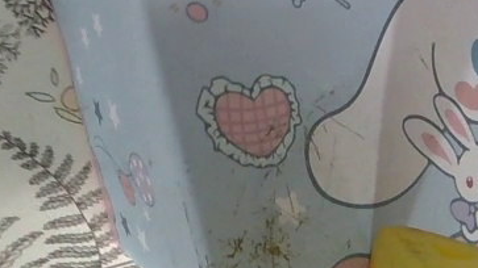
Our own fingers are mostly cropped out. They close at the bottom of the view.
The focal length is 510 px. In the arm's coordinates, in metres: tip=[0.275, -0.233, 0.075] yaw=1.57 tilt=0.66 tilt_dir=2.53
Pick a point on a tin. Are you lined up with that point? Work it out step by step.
Tin: at (311, 19)
Where the gripper would land if lowered straight down: (180, 258)
Error right in the picture ~ 0.017 m
Error up in the picture ~ 0.042 m
Picture right, in the arm's axes = (cos(yaw), sin(yaw)) = (cos(1.57), sin(1.57)) = (0.001, 1.000)
Picture up, in the arm's axes = (-sin(yaw), cos(yaw)) = (-1.000, 0.001)
Move = error right * picture right + error up * picture up = 0.017 * (0.001, 1.000) + 0.042 * (-1.000, 0.001) = (-0.042, 0.017) m
Goal = tip + move = (0.275, -0.233) + (-0.042, 0.017) = (0.233, -0.216) m
Distance to move = sqrt((-0.042)**2 + 0.017**2) = 0.045 m
Lined up (within 0.02 m)? 0.045 >= 0.02, so no
